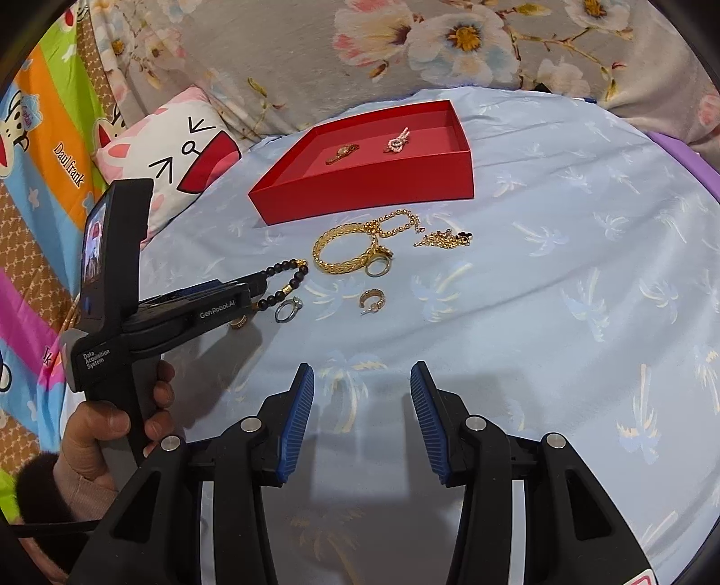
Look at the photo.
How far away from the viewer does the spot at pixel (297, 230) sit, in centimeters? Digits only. 28.8
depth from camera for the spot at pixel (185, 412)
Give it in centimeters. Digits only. 17.7
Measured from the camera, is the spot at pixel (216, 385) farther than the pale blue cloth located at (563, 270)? Yes
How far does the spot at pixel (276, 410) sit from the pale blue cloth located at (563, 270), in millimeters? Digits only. 193
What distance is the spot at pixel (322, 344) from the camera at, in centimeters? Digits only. 18.2
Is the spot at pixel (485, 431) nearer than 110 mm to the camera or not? Yes
